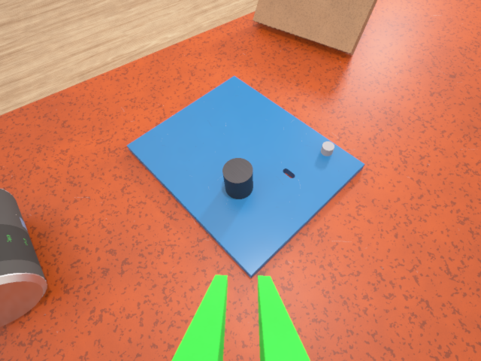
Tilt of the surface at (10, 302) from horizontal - 90 deg
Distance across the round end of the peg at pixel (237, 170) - 1.2 inches
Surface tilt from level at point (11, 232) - 68 deg
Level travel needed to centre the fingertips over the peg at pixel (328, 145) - 7.9 inches
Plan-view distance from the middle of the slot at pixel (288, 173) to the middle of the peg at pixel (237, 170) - 2.2 inches
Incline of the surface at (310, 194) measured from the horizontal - 0 deg
